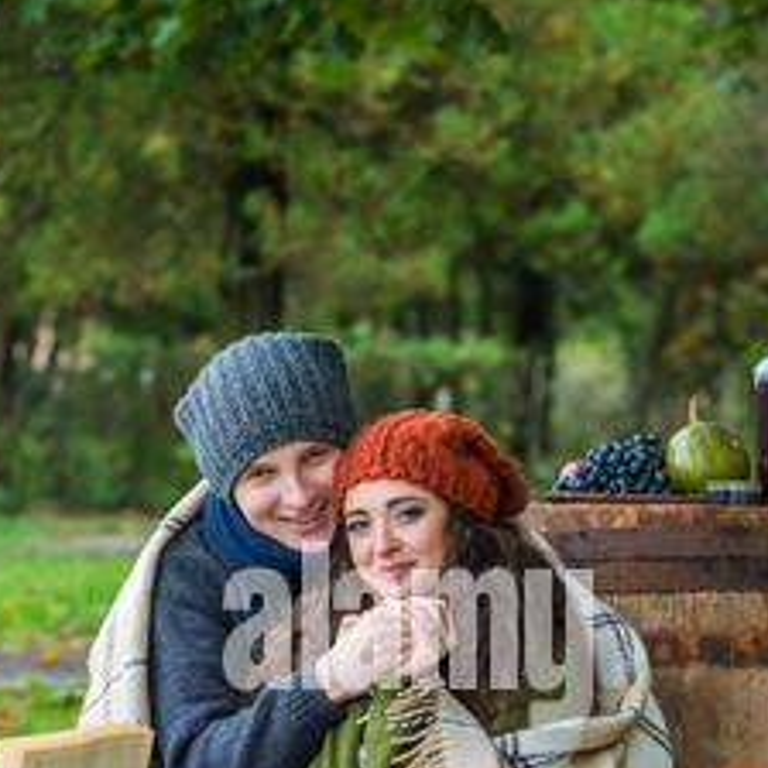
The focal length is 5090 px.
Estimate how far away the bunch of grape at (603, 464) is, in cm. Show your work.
Endpoints: (554, 481), (668, 477)
True span ≈ 22.7 cm
Span in the image = √((668 − 554)² + (481 − 477)²) = 114 px
Distance from the camera = focal length × true span / span in the image = 5090 × 22.7 / 114 = 1013.5 cm
